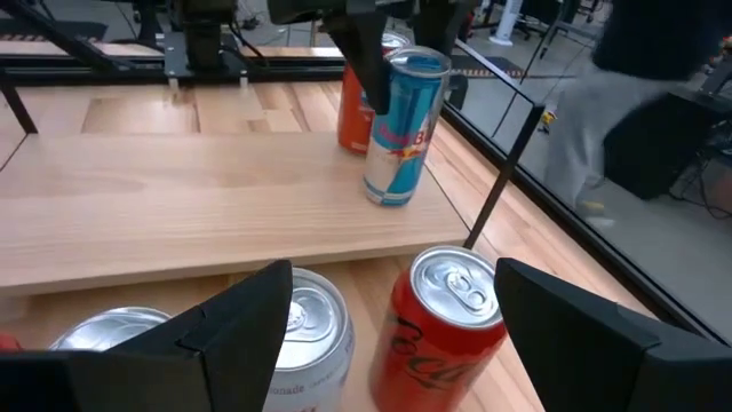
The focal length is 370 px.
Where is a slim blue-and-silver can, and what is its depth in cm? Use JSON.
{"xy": [403, 127], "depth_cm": 30.1}
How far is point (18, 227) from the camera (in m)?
0.273
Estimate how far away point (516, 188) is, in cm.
49.8
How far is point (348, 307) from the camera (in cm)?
31.4
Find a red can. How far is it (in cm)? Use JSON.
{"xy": [443, 331], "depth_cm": 17.6}
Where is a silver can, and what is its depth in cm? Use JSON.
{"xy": [316, 353], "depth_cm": 15.6}
